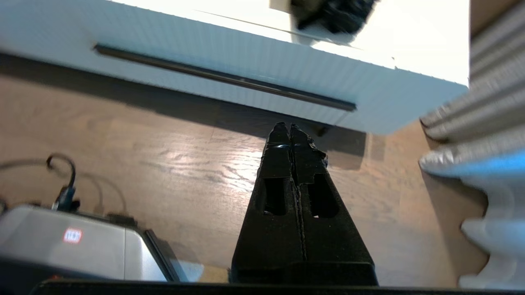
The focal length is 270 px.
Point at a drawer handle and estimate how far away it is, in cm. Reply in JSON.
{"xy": [221, 77], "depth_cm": 58.4}
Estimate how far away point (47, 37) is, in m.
0.587
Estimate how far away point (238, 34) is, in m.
0.456
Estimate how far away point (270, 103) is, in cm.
68.7
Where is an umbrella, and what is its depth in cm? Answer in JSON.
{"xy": [332, 14], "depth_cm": 39.3}
